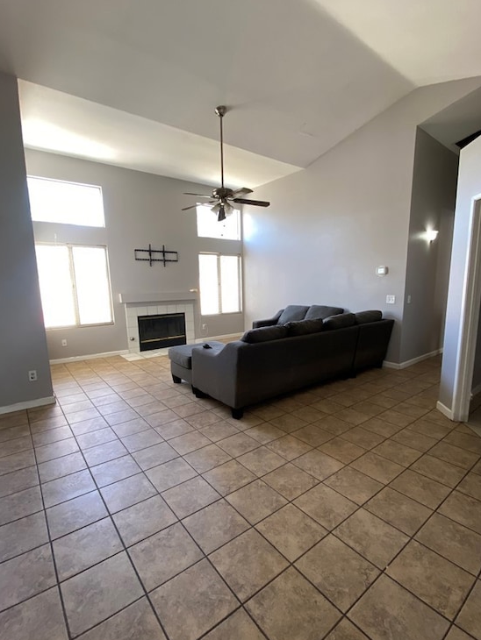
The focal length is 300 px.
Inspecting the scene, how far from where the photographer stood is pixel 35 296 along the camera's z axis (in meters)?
3.44

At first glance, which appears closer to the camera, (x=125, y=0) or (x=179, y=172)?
(x=125, y=0)

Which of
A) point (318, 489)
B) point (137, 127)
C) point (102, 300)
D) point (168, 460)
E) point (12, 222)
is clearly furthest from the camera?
point (102, 300)

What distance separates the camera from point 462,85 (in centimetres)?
356

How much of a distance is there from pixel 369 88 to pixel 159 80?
2.58 m

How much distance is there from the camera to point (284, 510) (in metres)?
1.84

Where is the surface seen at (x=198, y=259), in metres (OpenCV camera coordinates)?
(-0.92, -1.36, 6.90)

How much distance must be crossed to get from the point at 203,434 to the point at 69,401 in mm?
1940

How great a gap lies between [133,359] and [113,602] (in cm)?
456

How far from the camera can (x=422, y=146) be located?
4308 millimetres

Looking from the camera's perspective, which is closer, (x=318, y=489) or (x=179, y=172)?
(x=318, y=489)

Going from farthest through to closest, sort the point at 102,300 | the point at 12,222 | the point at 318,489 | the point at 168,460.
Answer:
the point at 102,300 > the point at 12,222 > the point at 168,460 > the point at 318,489

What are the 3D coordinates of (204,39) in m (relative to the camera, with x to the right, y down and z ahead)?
(-0.33, -2.61, 2.93)

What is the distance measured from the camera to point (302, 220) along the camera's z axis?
19.6ft

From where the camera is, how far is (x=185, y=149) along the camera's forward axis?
4959mm

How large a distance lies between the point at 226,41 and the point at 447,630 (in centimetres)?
443

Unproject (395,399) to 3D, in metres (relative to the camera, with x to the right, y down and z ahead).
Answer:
(1.84, 0.94, 3.47)

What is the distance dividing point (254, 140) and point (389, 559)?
5.12 metres

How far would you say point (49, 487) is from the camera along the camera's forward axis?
7.14ft

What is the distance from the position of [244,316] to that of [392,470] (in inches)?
229

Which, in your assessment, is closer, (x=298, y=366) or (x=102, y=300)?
(x=298, y=366)

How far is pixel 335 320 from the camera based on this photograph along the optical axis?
3.81 metres

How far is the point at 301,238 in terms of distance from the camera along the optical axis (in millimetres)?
6001
